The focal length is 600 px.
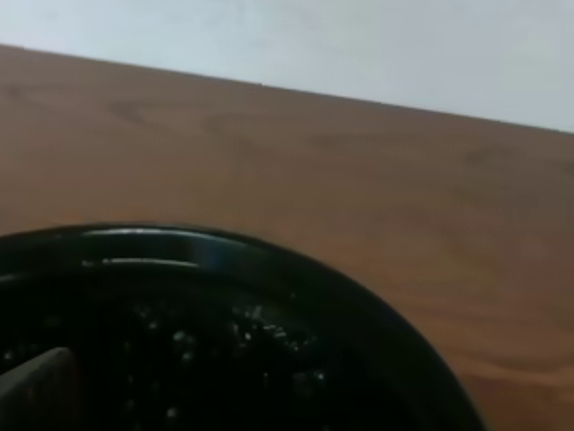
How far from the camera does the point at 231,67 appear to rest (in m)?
0.64

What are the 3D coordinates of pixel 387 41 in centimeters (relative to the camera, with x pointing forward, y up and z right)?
(58.0, 17.1, 9.9)

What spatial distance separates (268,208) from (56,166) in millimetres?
169

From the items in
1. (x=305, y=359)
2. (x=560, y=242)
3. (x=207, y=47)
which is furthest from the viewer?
(x=207, y=47)

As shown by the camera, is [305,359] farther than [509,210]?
No

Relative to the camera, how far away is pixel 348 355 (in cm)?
31.8

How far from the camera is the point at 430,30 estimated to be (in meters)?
0.56

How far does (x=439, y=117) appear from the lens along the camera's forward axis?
587mm

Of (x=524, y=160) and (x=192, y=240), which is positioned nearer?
(x=192, y=240)

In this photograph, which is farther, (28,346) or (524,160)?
(524,160)

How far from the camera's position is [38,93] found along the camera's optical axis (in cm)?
59.4

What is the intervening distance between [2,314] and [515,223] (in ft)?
1.10

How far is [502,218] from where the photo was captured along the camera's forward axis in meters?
0.44

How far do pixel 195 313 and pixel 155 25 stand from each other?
1.301 feet

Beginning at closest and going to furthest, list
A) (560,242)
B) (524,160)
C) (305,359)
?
(305,359)
(560,242)
(524,160)

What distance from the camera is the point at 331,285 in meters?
0.35

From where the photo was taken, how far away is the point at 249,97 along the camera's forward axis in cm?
60.8

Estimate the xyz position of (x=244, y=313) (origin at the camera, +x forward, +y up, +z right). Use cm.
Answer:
(34.5, -5.4, -2.2)

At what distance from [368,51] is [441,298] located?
31.2 centimetres

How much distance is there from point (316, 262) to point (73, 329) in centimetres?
13.4

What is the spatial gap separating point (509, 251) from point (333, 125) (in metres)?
0.22

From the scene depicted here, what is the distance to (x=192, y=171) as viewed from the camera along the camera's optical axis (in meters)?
0.48

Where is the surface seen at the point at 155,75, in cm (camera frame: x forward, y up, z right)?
(64.9, 14.7, -13.5)
